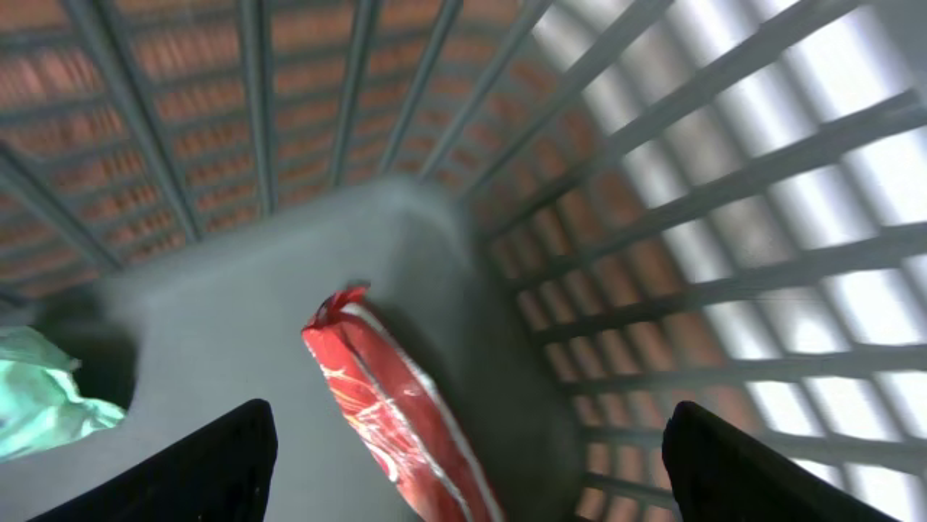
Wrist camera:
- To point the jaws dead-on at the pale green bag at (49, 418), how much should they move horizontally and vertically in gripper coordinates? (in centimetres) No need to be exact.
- left 16 centimetres / down 6 centimetres
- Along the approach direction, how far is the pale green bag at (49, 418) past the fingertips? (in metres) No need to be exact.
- 0.06 metres
